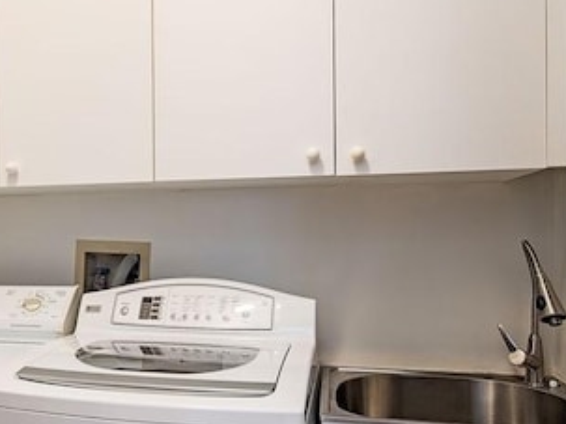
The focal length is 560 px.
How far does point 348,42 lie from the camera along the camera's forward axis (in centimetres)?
148

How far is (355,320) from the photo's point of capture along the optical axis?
1846mm

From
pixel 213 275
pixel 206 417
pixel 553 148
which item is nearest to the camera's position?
pixel 206 417

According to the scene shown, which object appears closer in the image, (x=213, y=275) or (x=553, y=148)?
(x=553, y=148)

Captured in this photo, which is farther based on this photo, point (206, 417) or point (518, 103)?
point (518, 103)

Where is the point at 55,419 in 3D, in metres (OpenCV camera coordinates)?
(-0.46, 0.42, 1.05)

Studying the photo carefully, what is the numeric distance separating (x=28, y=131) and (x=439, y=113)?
3.56ft

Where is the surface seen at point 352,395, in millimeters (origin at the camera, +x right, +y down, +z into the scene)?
(188, 533, 1669)

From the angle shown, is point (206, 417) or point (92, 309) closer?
point (206, 417)

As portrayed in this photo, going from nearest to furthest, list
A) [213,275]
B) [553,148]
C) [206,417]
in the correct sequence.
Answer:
[206,417] < [553,148] < [213,275]

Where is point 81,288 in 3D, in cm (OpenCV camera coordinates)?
(-68, 26, 179)

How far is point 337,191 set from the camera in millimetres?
1880

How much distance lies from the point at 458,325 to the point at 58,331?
1.22 metres

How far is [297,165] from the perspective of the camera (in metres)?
1.47

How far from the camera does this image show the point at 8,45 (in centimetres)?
152

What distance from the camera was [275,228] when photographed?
6.15 ft

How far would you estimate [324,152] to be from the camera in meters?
1.47

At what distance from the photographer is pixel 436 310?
6.03ft

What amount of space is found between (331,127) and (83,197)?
935mm

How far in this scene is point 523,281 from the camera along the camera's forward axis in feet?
6.00

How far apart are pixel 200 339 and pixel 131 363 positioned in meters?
0.30

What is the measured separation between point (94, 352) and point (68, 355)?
7cm

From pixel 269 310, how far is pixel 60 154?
0.75 meters
